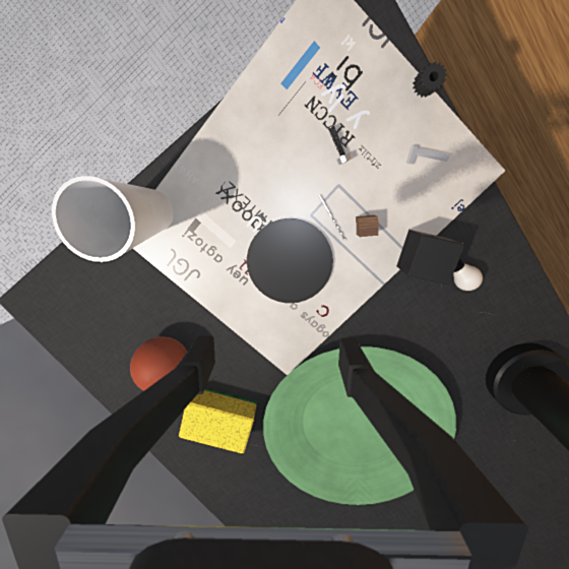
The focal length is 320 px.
In this image, the depth of the bolt at 338,145 is roughly 32.8 cm.
The depth of the block at 367,226 is 34.1 cm.
From the viewpoint of this photo, the hex key at 426,153 is 33.0 cm away.
The estimated depth of the cup at 107,216 from the camera is 32.2 cm.
